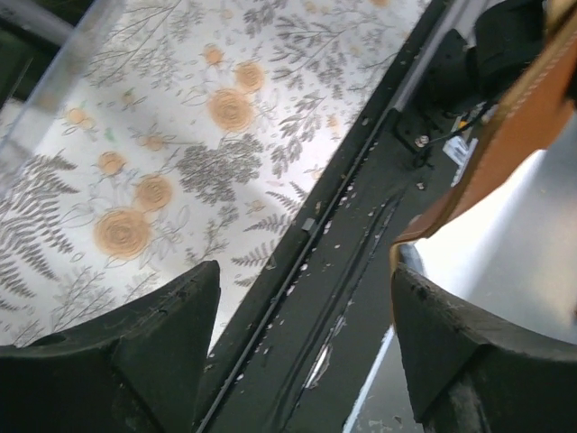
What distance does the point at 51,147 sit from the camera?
30.2 cm

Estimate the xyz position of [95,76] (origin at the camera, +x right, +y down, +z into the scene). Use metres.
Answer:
(-0.157, -0.114, 0.322)

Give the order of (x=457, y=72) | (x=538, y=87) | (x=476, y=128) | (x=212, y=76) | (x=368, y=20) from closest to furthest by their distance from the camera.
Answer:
(x=538, y=87), (x=212, y=76), (x=457, y=72), (x=368, y=20), (x=476, y=128)

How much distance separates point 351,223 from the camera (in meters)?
0.407

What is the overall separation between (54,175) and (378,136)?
0.317 metres

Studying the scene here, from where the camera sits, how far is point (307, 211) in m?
0.390

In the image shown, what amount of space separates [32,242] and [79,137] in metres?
0.087

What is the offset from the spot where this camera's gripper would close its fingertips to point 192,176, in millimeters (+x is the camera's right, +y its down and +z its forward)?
(-89, -55, 195)

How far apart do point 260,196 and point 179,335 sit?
27.0 cm

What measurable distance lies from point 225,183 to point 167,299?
0.260 metres

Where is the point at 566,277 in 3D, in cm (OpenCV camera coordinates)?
(41.9, 9.2, 55.6)

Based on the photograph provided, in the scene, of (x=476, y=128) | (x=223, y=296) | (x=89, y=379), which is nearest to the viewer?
(x=89, y=379)

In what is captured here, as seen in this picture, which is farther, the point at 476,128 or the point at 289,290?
the point at 476,128

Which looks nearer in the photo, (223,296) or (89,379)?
(89,379)

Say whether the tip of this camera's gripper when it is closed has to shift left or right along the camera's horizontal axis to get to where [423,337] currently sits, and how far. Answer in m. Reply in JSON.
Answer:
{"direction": "right", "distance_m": 0.031}

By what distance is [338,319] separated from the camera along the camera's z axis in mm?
381

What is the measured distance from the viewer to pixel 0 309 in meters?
0.275

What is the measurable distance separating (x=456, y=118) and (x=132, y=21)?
377 millimetres

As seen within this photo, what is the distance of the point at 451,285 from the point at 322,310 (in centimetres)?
17.9

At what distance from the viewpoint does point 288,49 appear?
1.328 ft

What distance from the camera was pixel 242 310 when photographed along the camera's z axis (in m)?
0.347

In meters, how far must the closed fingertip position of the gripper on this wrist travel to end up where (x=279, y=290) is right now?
0.222

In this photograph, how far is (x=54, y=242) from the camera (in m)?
0.294

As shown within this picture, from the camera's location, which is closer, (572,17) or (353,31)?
(572,17)

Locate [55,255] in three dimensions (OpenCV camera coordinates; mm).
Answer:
(-171, 29, 293)

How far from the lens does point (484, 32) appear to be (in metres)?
0.377

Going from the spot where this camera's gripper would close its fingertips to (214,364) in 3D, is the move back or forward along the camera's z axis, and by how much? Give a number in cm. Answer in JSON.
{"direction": "forward", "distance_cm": 18.0}
